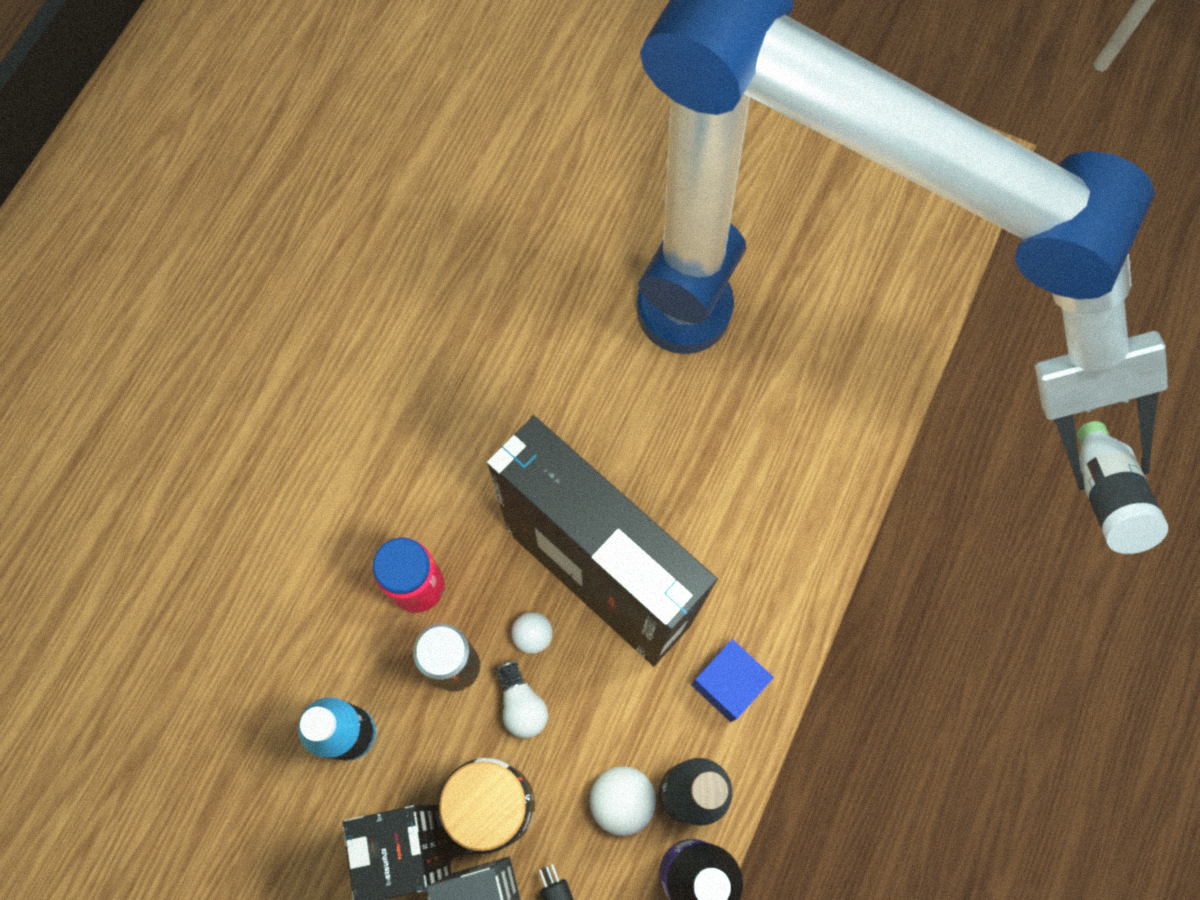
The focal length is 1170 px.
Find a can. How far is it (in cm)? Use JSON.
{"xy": [446, 657], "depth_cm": 110.6}
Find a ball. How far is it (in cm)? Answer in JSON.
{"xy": [532, 632], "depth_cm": 120.4}
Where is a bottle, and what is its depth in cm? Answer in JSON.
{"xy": [700, 872], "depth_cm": 99.8}
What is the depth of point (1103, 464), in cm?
118.1
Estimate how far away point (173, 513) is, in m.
1.281
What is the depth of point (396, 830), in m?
1.002
